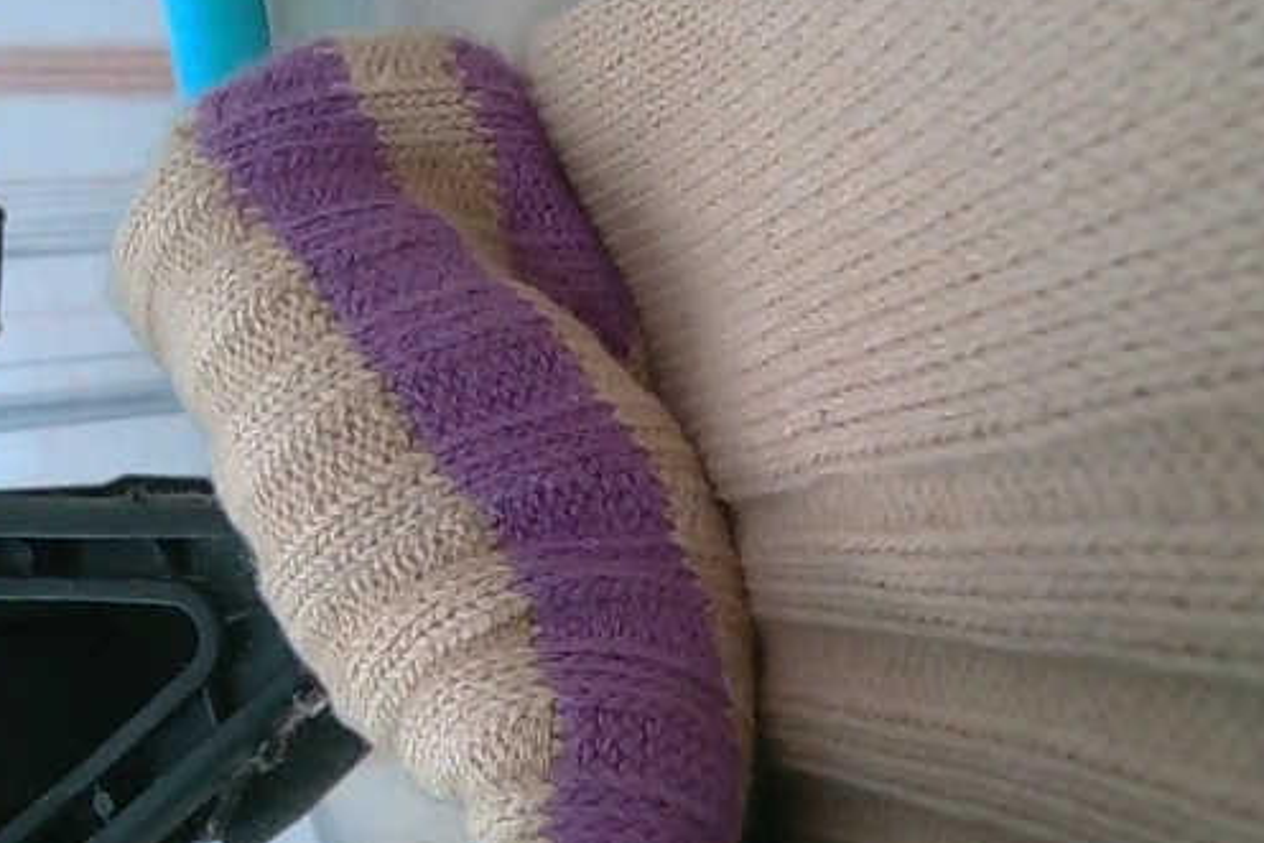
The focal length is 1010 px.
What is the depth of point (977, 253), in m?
0.063
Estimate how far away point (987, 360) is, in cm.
6.4
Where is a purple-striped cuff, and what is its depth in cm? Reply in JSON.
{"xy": [541, 500], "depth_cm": 7.4}
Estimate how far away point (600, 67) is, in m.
0.094
